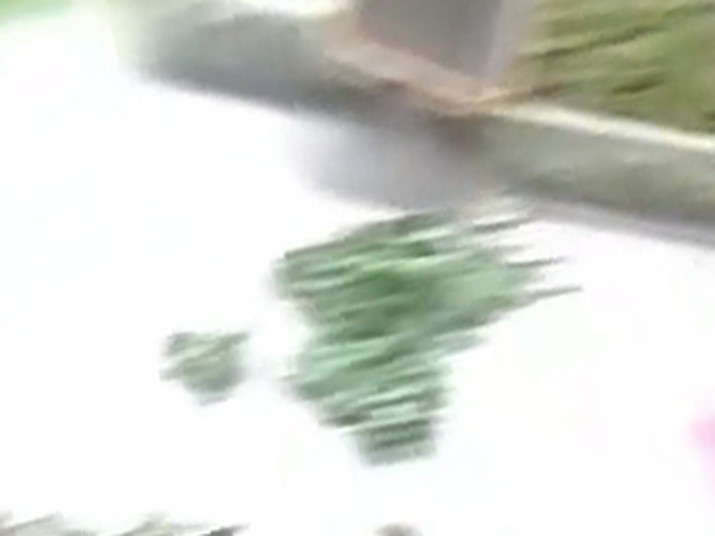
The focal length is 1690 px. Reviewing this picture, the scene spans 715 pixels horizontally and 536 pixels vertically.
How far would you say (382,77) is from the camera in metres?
0.69

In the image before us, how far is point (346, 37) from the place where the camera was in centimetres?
69.7

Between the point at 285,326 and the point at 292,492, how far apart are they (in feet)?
0.28

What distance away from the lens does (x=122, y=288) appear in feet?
2.03

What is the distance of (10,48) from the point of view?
741mm

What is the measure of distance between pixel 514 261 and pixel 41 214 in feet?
0.62

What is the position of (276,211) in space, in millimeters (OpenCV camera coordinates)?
(-32, -23, 683)

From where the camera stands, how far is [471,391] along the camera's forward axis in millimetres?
622

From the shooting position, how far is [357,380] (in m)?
0.61

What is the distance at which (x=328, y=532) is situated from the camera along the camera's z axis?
1.784 feet

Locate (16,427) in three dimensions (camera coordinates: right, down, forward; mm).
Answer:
(-112, 53, 549)

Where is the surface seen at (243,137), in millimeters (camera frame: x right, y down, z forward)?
(-49, -56, 729)

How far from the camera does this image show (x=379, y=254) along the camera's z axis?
660 millimetres

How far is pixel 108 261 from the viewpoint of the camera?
24.87 inches

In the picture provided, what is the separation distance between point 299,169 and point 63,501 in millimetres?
242
